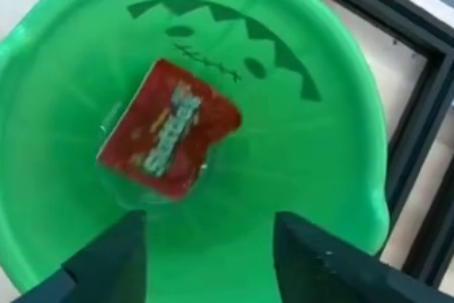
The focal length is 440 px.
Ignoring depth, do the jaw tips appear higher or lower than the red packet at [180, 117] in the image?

lower

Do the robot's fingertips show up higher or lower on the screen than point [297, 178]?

lower

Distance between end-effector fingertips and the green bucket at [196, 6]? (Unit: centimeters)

about 13.2 cm

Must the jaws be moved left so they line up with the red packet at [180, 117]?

yes

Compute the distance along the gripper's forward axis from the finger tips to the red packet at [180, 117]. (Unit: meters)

about 0.188 m

